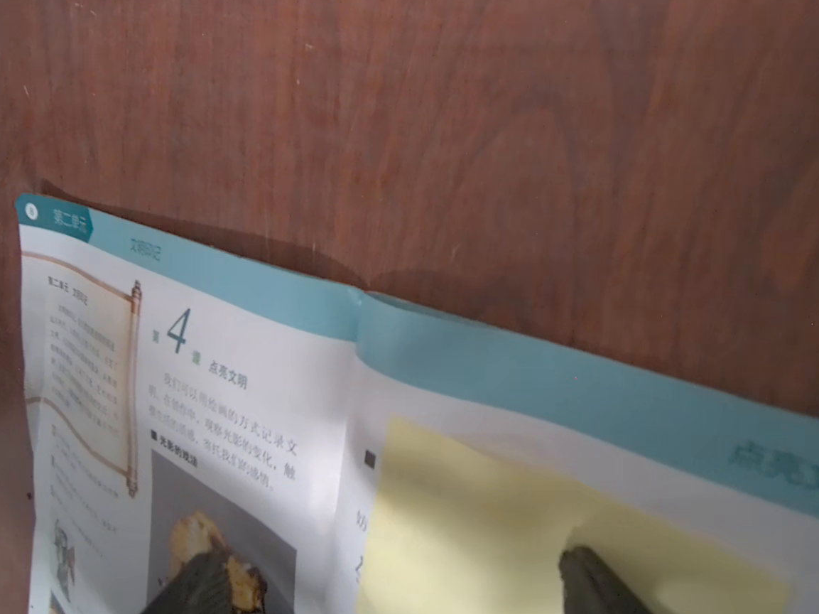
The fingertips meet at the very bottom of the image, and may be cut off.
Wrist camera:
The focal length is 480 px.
The left-right offset of the used sticky note at <473, 537> with respect to the end effector is 16 mm right.
Ignoring sideways offset, the used sticky note at <473, 537> is ahead of the fingertips along the approach axis by 14 mm.
